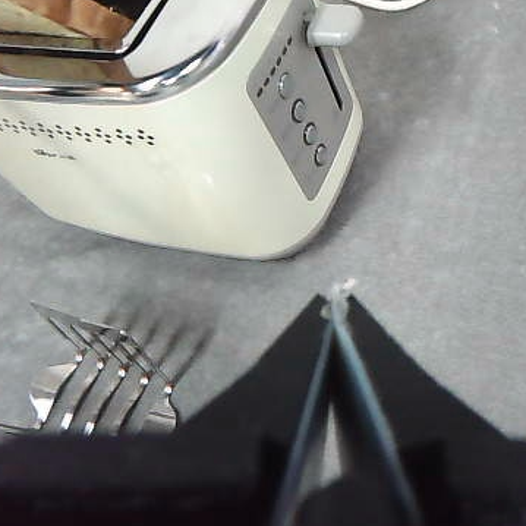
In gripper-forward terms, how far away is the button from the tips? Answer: roughly 249 mm
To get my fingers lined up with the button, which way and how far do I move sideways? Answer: 24 mm left
